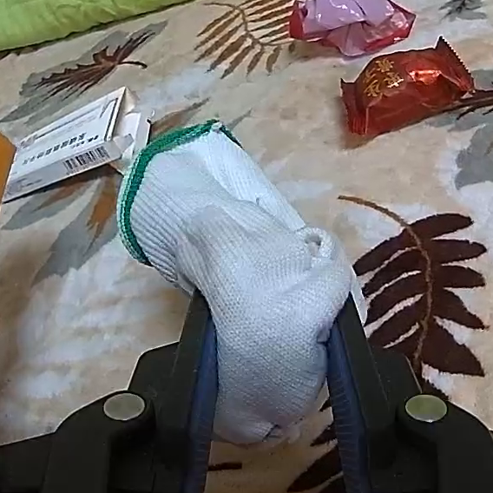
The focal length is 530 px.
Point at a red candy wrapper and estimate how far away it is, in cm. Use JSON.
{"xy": [404, 88], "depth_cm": 27.2}
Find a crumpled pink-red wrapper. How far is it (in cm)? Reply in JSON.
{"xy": [344, 17], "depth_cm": 31.3}
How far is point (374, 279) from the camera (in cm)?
21.4
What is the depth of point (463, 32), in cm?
33.2
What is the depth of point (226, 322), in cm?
10.7
